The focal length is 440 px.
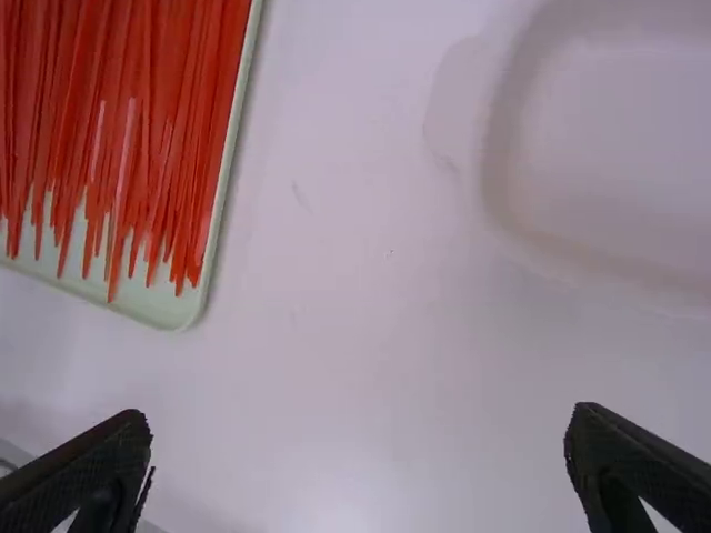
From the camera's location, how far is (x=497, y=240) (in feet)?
0.692

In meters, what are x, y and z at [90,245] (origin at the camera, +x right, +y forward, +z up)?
(-0.214, 0.348, 0.021)

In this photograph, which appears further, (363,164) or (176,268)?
(176,268)

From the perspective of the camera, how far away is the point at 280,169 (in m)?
0.290

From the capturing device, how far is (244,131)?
0.297 m

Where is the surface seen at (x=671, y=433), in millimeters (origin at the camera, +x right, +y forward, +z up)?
(164, 224, -84)

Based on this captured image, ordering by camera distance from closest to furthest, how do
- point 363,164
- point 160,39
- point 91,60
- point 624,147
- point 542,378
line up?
1. point 624,147
2. point 542,378
3. point 363,164
4. point 160,39
5. point 91,60

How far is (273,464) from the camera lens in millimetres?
306

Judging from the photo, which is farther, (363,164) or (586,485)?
(363,164)

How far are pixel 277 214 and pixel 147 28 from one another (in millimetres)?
168

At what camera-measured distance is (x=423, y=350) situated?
0.266 meters

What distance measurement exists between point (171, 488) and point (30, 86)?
0.344 meters

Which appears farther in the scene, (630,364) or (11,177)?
(11,177)

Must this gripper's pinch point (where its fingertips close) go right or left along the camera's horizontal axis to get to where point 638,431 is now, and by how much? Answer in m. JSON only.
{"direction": "right", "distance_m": 0.049}

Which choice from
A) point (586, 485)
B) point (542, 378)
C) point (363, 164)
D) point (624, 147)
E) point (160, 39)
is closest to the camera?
point (586, 485)

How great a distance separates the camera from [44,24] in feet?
1.122

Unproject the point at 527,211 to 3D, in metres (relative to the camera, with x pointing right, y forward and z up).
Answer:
(0.093, 0.239, 0.033)

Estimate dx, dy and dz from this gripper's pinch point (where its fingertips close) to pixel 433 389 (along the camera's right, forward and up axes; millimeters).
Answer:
(46, 170, -37)

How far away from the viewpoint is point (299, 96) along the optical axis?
28.2 centimetres

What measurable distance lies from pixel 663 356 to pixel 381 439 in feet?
0.544

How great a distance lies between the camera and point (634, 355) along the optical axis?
228 mm

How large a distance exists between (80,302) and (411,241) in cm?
28.3

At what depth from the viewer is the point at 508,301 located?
24.7cm

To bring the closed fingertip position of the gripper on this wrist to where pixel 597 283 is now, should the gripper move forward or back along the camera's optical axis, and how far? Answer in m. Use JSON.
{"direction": "forward", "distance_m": 0.105}

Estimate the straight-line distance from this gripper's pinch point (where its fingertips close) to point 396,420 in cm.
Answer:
19.0

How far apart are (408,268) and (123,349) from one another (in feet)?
0.791

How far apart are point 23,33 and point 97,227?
0.554 ft
